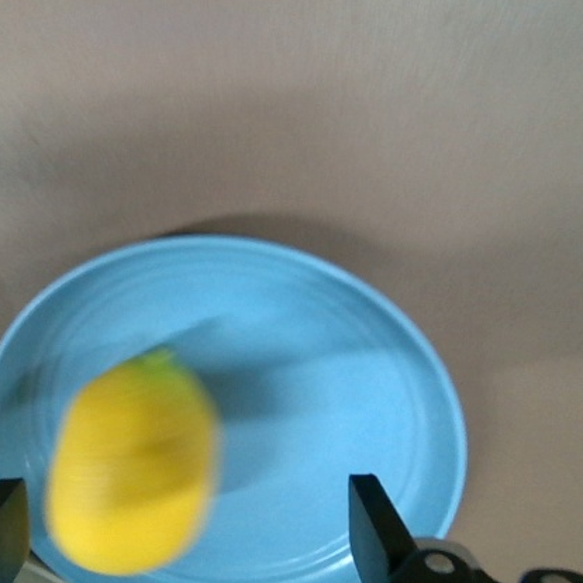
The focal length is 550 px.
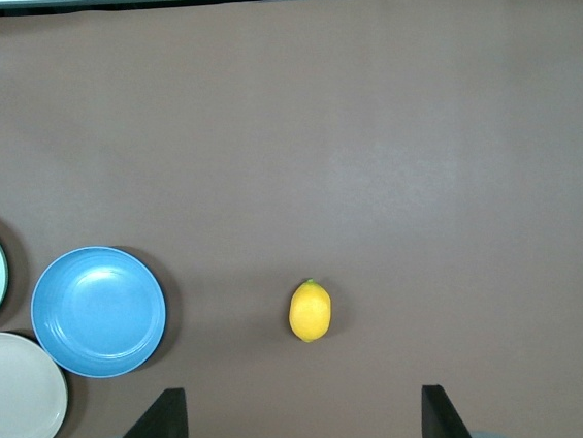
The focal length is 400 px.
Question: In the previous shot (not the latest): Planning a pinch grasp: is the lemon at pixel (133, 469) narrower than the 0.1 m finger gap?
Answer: Yes

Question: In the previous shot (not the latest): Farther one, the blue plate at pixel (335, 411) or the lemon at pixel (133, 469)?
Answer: blue plate

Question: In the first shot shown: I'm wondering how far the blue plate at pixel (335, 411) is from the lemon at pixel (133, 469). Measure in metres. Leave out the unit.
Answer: 0.087

